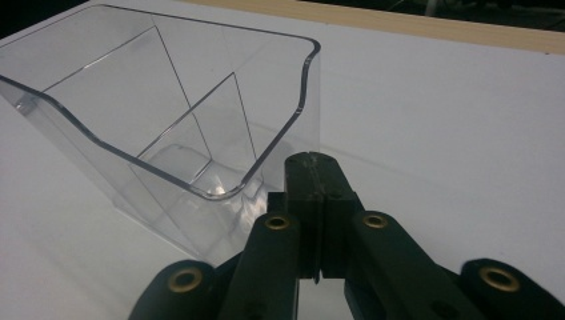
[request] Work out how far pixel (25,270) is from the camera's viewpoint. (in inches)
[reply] Depth: 6.4 inches.
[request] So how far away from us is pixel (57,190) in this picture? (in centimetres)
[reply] Pixel (57,190) sits about 20.0 centimetres away.
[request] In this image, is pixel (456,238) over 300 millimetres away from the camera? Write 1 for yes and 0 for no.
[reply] 0
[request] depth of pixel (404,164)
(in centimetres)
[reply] It's about 18.2 centimetres away.
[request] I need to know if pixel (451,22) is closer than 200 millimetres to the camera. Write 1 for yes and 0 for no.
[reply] 0
